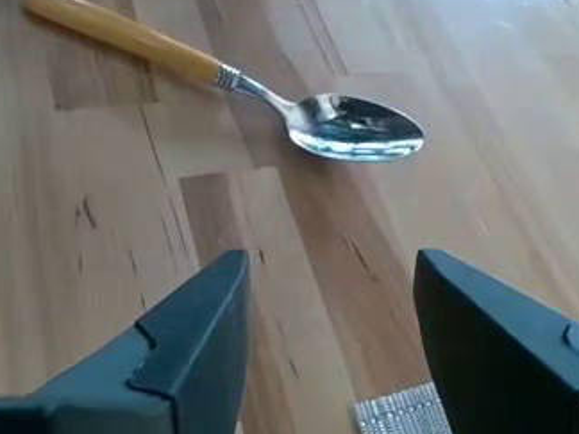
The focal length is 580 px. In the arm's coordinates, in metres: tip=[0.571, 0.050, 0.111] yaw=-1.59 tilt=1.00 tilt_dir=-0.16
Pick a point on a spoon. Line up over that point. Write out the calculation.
Spoon: at (240, 77)
Going straight down, the gripper lands at: (244, 413)
Gap right in the picture: about -0.010 m
Gap up in the picture: about 0.142 m
Picture right, in the arm's axes = (cos(yaw), sin(yaw)) = (cos(-1.59), sin(-1.59)) = (-0.019, -1.000)
Picture up, in the arm's axes = (-sin(yaw), cos(yaw)) = (1.000, -0.019)
Move = gap right * picture right + gap up * picture up = -0.010 * (-0.019, -1.000) + 0.142 * (1.000, -0.019) = (0.142, 0.007) m
New position = tip + move = (0.571, 0.050) + (0.142, 0.007) = (0.713, 0.057) m
Distance to move = sqrt(0.142^2 + 0.007^2) = 0.142 m
Lined up already (within 0.02 m)? 0.142 >= 0.02, so no
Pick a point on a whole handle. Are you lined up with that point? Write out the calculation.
Whole handle: at (122, 29)
Going straight down, the gripper lands at: (244, 413)
Gap right in the picture: about -0.065 m
Gap up in the picture: about 0.156 m
Picture right, in the arm's axes = (cos(yaw), sin(yaw)) = (cos(-1.59), sin(-1.59)) = (-0.019, -1.000)
Picture up, in the arm's axes = (-sin(yaw), cos(yaw)) = (1.000, -0.019)
Move = gap right * picture right + gap up * picture up = -0.065 * (-0.019, -1.000) + 0.156 * (1.000, -0.019) = (0.157, 0.062) m
New position = tip + move = (0.571, 0.050) + (0.157, 0.062) = (0.728, 0.112) m
Distance to move = sqrt(0.157^2 + 0.062^2) = 0.169 m
Lined up (within 0.02 m)? 0.169 >= 0.02, so no
